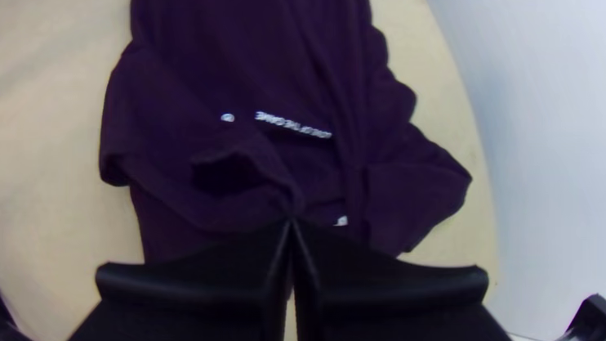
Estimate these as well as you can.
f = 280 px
In this photo, does the spot at (220,263) lie less than 3 inches from the point the shot was taken from? Answer yes or no.
Answer:
Yes.
In this photo, does the spot at (406,60) lie less than 36 inches from the point the shot was taken from? Answer yes or no.
Answer:
Yes.
In this photo, does the spot at (104,228) lie less than 4 inches from the point the shot was taken from? Answer yes or no.
Answer:
No.
